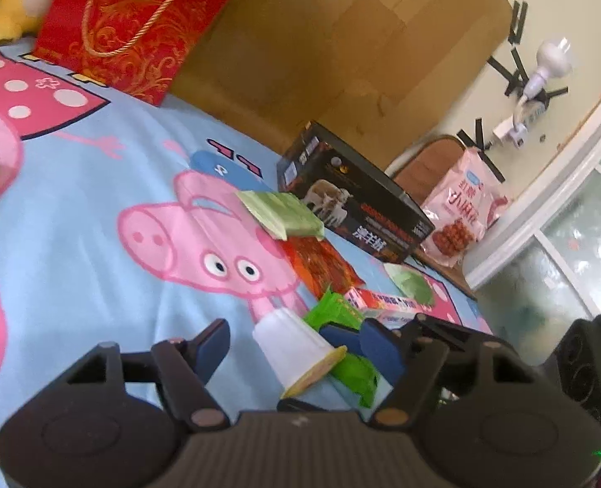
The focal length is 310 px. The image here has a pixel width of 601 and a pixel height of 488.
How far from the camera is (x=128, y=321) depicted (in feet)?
0.444

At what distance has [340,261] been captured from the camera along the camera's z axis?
0.325 meters

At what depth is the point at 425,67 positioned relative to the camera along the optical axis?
17.15 inches

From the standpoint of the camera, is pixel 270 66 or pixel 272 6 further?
pixel 270 66

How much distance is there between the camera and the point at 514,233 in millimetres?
696

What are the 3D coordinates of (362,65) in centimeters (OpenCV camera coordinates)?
(10.0, -28.7, 43.2)

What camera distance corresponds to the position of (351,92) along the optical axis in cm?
46.6

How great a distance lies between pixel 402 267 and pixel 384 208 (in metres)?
0.092

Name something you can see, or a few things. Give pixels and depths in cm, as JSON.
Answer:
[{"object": "blue pig-print cloth", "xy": [83, 216], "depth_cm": 15.5}]

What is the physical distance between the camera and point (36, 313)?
0.101m

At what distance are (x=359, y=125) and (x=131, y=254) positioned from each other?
18.01 inches

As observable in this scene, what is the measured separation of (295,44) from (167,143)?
0.878 ft

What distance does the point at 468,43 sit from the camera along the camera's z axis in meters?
0.406

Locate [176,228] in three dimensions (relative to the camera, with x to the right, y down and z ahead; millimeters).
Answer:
(-86, -11, 205)

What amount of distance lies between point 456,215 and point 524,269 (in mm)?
321

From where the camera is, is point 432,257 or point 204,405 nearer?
point 204,405

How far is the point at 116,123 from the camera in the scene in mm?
240

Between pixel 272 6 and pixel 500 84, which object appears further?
pixel 500 84
